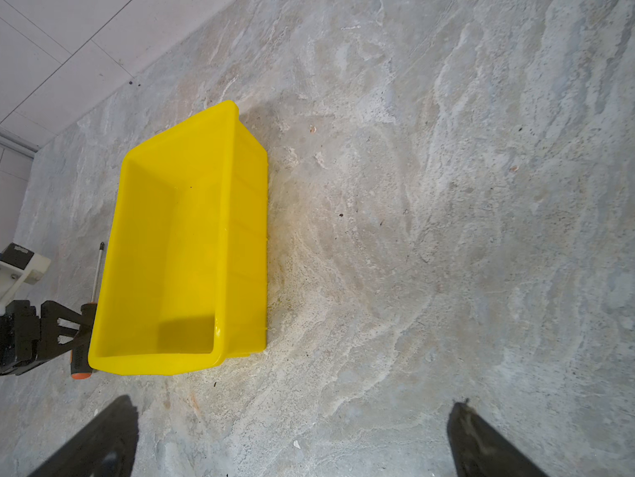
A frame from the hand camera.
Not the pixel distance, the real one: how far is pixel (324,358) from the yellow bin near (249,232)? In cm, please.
13.4 centimeters
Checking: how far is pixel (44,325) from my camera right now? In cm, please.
31.1 centimeters
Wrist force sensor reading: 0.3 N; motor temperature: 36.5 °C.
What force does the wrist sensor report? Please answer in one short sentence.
The wrist sensor reports a force of 0.3 N.
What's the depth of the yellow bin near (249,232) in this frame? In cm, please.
27.9 centimeters
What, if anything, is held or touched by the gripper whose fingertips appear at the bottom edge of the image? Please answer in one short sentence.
The gripper is not holding any object.
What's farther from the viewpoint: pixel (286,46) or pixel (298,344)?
pixel (286,46)
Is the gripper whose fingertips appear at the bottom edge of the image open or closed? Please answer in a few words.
The gripper is open.
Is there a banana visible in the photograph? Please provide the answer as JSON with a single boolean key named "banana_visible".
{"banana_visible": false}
